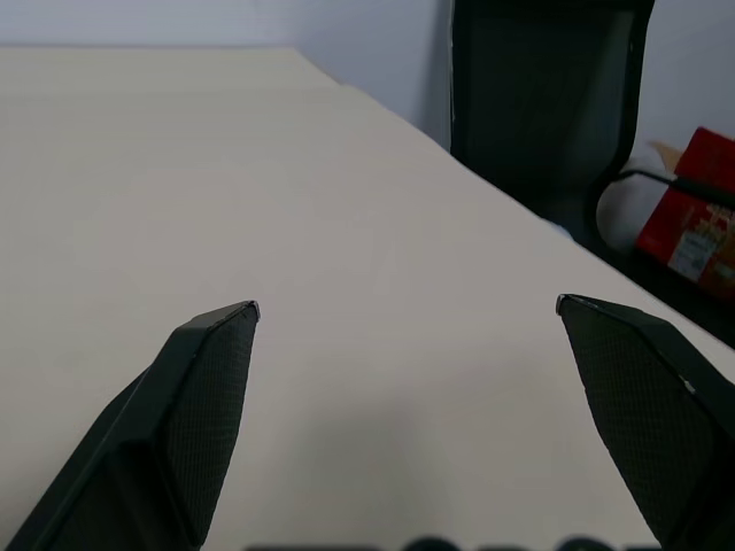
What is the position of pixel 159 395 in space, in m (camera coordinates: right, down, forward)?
(-0.029, 0.017, 0.065)

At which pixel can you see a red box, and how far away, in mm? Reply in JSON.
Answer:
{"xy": [695, 224], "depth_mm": 992}

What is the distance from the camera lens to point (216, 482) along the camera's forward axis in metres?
0.077

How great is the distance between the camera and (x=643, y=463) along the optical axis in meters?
0.074

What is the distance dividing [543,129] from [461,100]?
18.4 centimetres

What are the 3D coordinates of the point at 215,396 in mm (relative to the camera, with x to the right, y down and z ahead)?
(-25, 21, 78)

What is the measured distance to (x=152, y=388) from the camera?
0.215 feet

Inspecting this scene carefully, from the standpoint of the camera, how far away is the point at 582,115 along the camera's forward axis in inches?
34.89

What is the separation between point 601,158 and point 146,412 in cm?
107.3

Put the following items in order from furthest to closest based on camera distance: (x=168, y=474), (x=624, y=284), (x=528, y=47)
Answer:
(x=528, y=47), (x=624, y=284), (x=168, y=474)

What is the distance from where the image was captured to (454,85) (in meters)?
0.809

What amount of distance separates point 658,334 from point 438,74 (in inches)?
33.76

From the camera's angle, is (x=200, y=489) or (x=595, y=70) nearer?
(x=200, y=489)

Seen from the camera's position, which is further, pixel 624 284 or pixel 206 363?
pixel 624 284

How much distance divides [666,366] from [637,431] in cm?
1.4

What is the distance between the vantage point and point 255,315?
0.342 feet

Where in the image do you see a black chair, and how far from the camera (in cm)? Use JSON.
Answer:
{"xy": [540, 103], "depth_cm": 84.8}

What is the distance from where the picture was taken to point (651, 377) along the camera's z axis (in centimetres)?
7.2

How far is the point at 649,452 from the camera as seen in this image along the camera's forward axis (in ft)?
0.239
